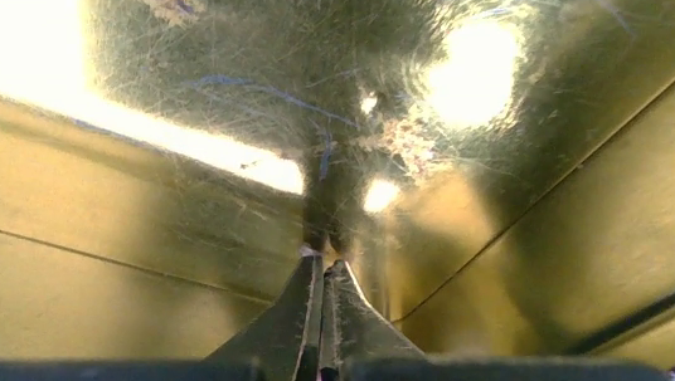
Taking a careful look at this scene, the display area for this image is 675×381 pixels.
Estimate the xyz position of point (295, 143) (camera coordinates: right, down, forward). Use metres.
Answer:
(-0.010, -0.011, 0.133)

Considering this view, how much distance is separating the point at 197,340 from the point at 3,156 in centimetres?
6.6

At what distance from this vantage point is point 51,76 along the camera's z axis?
0.410 feet

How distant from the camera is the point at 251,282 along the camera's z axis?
15.4 centimetres

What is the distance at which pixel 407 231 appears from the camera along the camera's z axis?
15.1cm

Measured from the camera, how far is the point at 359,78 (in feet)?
0.390

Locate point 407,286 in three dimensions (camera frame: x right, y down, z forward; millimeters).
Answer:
(21, 29, 167)

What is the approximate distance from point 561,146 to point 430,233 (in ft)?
0.139

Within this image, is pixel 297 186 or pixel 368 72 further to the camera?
pixel 297 186

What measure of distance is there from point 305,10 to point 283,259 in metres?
0.073

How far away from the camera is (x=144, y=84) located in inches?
4.92

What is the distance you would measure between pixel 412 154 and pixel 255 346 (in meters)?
0.067

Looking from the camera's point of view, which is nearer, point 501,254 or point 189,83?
point 189,83

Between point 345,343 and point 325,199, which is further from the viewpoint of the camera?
point 325,199

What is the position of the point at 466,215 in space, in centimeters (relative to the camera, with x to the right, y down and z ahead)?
(3.4, 0.7, 14.5)

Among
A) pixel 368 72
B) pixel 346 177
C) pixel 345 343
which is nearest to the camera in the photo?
pixel 345 343

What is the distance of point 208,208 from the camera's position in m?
0.153

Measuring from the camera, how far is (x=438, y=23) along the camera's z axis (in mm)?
108

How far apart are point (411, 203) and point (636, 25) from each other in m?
0.064

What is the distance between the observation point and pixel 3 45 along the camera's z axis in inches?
4.73

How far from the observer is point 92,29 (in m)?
0.115

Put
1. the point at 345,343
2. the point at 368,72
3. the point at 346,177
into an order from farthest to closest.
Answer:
1. the point at 346,177
2. the point at 368,72
3. the point at 345,343

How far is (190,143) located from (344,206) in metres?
0.043
